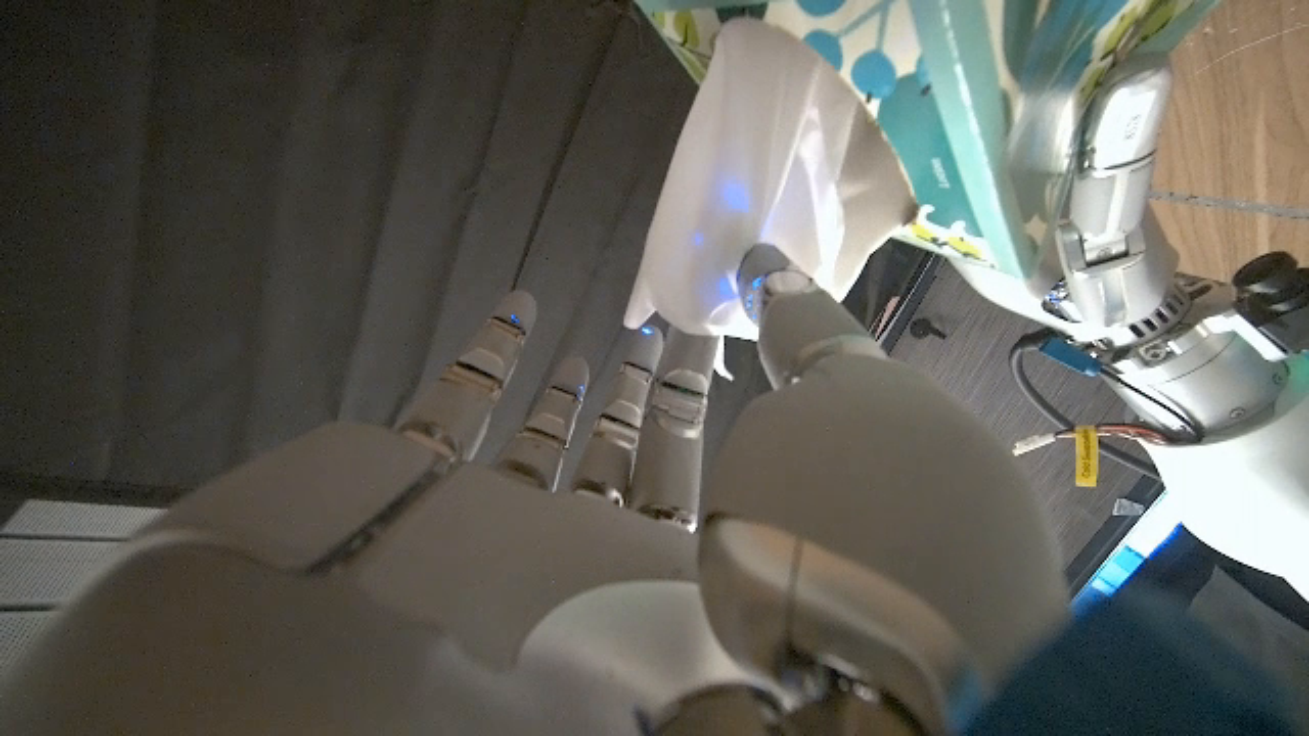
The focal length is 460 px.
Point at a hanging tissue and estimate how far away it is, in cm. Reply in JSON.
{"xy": [768, 166], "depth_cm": 11.5}
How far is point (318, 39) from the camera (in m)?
0.47
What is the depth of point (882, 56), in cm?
9.4
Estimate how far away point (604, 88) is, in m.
0.60
